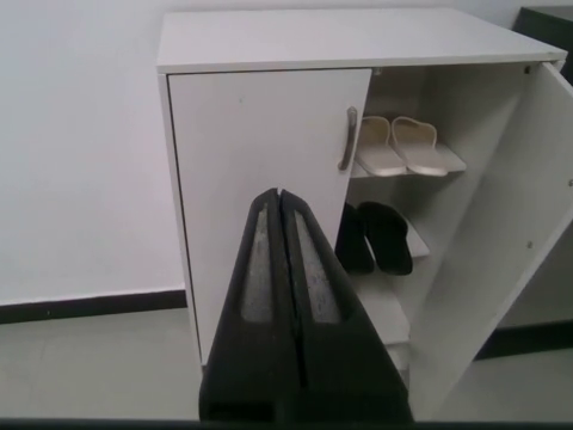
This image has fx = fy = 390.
### checking depth order, the spot at (216, 157) or the spot at (68, 206) nearer the camera?
A) the spot at (216, 157)
B) the spot at (68, 206)
A)

### How far back from the lens is the spot at (334, 20)?
A) 594 mm
B) 365 mm
C) 966 mm
D) 224 mm
A)

### closest to cam between the spot at (533, 393) and the spot at (561, 93)?
A) the spot at (533, 393)
B) the spot at (561, 93)
B)

